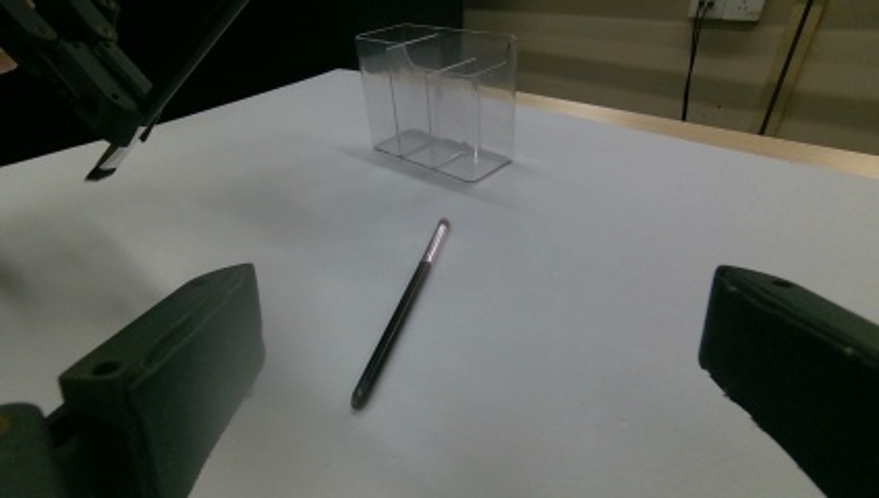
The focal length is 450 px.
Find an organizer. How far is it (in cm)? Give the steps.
Pixel: (419, 121)
Edges: (435, 28), (435, 169)
Span in pixels = 169 - 28 = 141 px
Real span: about 12.3 cm
Depth = focal length * real span / span in pixels = 450 * 12.3 / 141 = 39.3 cm
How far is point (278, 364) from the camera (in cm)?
22.2
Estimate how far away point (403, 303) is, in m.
0.245
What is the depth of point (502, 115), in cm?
35.4
